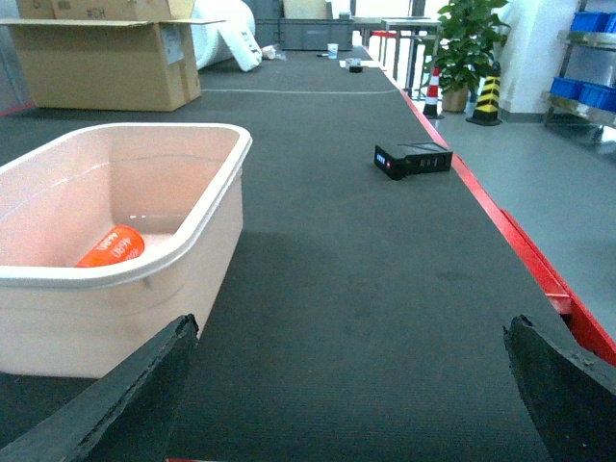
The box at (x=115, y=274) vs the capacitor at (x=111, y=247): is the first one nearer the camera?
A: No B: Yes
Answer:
B
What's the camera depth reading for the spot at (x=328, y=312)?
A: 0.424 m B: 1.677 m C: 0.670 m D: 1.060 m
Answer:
A
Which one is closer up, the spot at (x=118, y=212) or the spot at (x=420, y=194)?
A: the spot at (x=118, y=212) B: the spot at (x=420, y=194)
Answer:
A
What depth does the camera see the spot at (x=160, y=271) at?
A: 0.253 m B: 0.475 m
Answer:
A
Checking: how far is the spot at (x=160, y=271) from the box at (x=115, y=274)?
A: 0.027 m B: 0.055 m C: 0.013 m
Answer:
A
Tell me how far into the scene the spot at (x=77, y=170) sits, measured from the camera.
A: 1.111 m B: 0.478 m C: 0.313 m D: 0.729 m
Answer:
B
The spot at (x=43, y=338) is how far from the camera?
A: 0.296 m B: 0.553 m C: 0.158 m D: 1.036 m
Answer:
A
